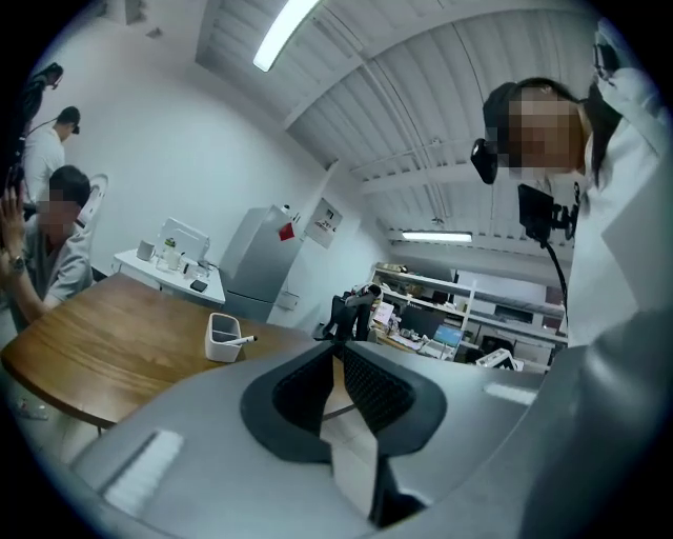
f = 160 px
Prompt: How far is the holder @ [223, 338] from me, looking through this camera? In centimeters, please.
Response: 38.5cm from the camera.

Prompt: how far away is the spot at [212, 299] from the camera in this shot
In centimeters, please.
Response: The depth is 67.5cm.

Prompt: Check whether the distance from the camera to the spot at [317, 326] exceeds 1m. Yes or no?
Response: Yes.

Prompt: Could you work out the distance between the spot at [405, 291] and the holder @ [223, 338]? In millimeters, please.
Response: Around 3626mm, point to point.

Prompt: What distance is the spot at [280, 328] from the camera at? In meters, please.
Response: 0.831m or so.

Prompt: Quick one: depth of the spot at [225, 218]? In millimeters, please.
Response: The depth is 1516mm.

